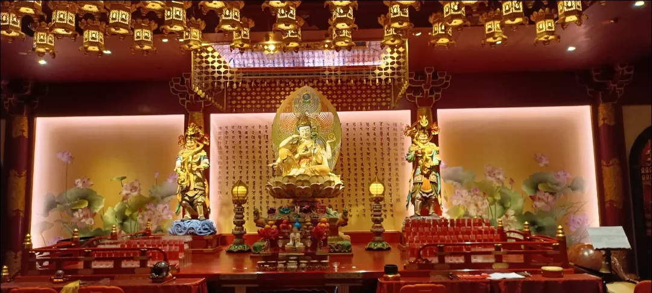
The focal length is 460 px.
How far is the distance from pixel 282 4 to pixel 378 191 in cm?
351

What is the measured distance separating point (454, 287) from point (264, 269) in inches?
71.5

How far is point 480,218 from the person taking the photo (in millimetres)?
5402

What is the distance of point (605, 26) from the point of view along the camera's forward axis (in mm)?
5648

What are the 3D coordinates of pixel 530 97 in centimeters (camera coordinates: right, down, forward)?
(336, -80, 764)

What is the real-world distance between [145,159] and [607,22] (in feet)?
22.9

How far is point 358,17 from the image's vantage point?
5.62 meters

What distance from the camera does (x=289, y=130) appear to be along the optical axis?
6.86m

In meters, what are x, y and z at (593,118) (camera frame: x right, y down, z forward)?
(4.32, -0.45, 7.50)

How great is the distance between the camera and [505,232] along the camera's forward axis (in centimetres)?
575

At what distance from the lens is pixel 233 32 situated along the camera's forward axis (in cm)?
409

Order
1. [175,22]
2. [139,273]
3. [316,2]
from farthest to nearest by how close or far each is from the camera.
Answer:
[316,2] > [139,273] > [175,22]

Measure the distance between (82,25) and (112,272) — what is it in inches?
88.4

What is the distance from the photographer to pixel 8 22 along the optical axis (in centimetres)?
349

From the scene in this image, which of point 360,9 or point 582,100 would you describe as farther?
point 582,100

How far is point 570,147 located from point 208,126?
5.97m

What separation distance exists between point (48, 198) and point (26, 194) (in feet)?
1.05

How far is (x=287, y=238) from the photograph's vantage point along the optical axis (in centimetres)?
502

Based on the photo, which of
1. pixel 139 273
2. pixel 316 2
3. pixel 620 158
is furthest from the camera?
pixel 620 158

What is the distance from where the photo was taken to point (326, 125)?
6883 mm

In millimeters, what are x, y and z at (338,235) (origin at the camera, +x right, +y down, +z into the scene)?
(162, 1166, 6070)

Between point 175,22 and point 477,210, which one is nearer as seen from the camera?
point 175,22

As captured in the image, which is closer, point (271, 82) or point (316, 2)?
point (316, 2)
